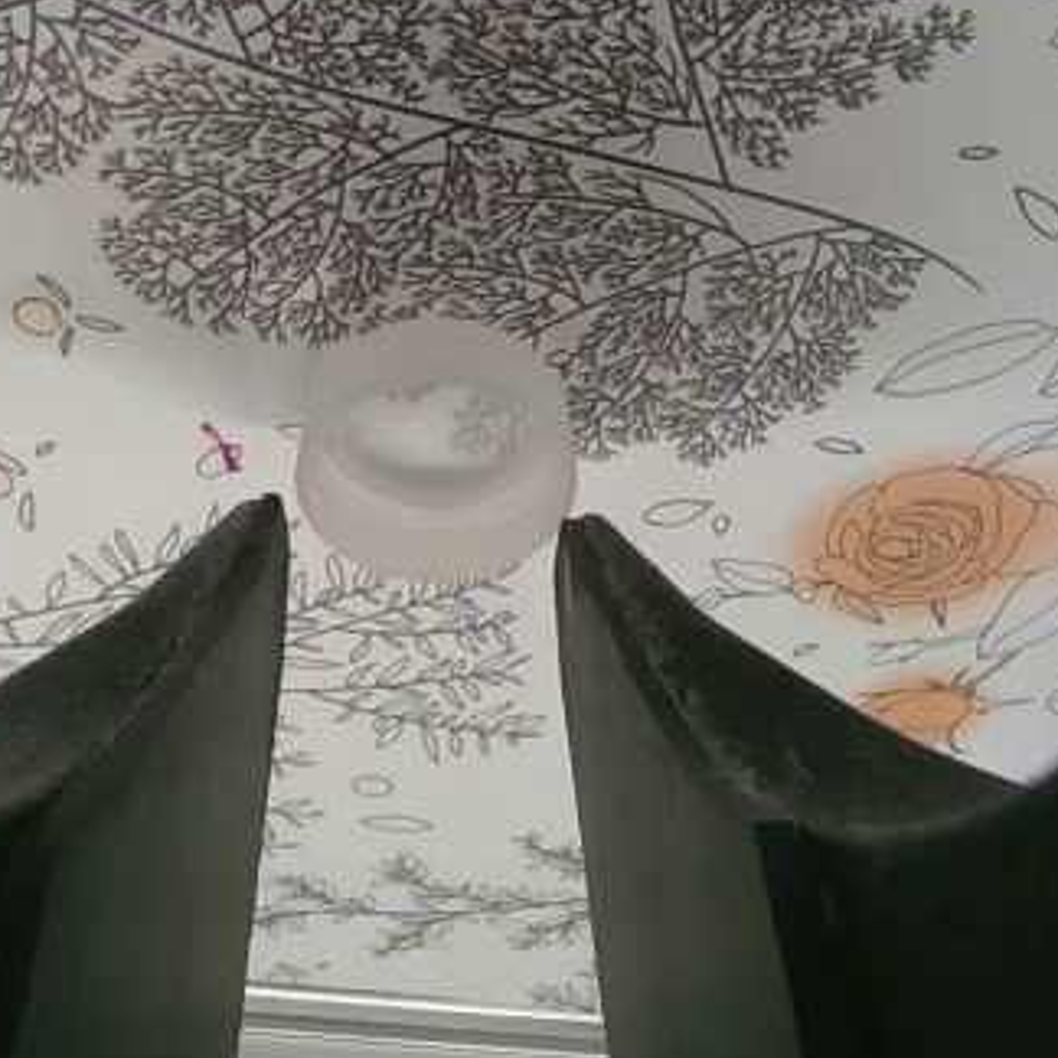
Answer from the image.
The small white bottle cap less wide than 2cm?
Answer:
No
Find the distance between the small white bottle cap and the camera.
Answer:
14.7cm
